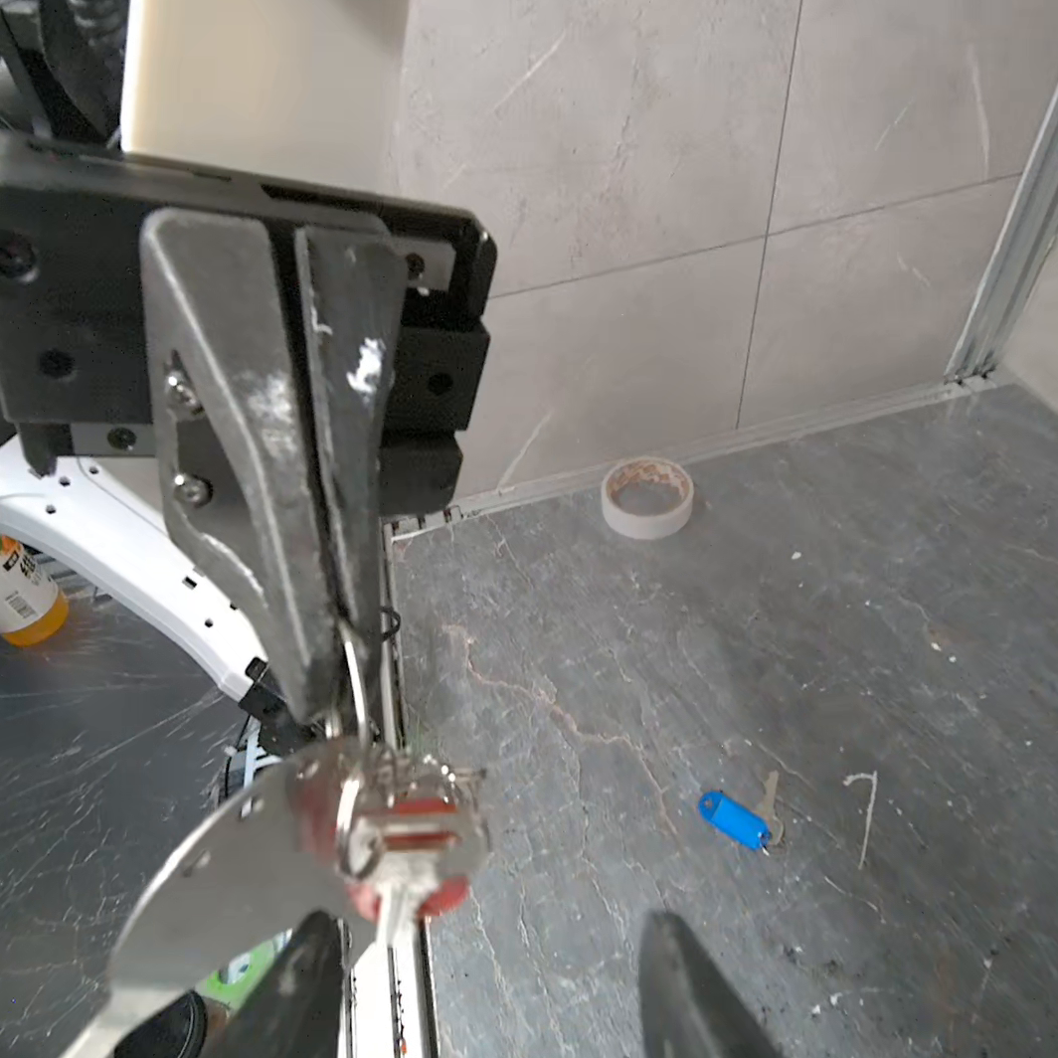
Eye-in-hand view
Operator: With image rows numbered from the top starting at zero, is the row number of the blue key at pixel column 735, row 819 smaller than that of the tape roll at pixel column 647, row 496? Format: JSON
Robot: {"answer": "no"}
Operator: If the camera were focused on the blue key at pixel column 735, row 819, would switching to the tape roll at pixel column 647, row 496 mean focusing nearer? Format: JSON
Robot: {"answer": "no"}
